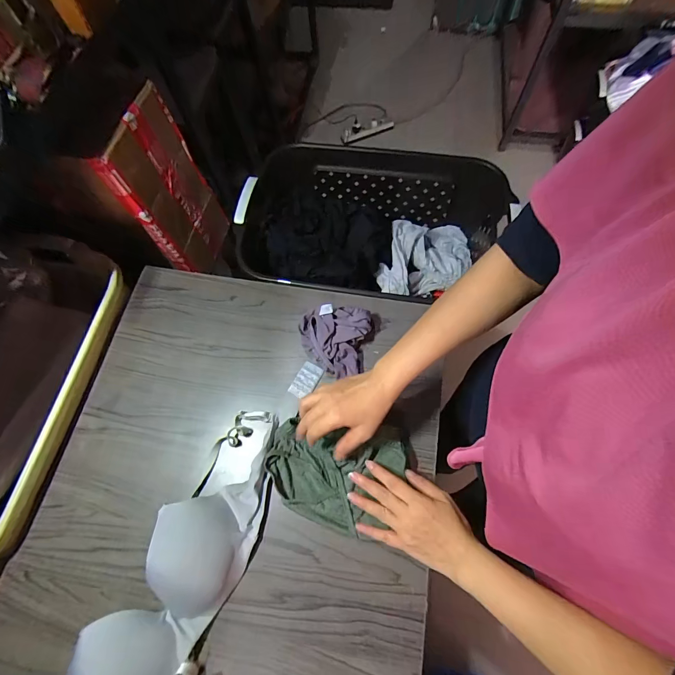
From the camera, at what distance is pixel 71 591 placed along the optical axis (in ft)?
1.582

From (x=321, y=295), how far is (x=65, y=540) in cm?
54.9

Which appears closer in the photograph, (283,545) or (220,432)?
(283,545)

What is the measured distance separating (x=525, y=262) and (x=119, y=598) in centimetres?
67.8

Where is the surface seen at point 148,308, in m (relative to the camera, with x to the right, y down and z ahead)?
(-0.359, -0.056, 0.651)

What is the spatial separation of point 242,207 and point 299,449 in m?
0.505

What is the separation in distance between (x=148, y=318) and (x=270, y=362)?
25.3 centimetres

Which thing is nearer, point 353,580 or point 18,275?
point 353,580

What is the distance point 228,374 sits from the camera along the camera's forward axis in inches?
23.53

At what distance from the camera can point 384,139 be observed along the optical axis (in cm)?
204.7

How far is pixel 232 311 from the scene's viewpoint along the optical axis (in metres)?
0.642

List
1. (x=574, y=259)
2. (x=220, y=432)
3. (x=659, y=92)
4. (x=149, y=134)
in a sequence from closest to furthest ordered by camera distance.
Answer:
(x=659, y=92) < (x=574, y=259) < (x=220, y=432) < (x=149, y=134)

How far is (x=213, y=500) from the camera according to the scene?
0.509m

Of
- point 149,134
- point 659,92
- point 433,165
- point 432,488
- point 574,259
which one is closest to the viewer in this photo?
point 659,92

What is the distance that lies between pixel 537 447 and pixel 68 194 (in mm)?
891

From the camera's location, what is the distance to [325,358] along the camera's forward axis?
22.24 inches

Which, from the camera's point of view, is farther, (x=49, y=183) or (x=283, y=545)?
(x=49, y=183)

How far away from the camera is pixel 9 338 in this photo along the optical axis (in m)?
0.625

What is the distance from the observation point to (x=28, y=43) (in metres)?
0.472

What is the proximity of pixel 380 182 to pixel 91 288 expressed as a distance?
27.71 inches

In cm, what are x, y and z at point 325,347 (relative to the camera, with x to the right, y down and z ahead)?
(-2.0, 1.6, 56.4)

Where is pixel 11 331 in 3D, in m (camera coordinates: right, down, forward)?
(-0.597, -0.012, 0.627)

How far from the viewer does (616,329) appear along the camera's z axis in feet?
0.650
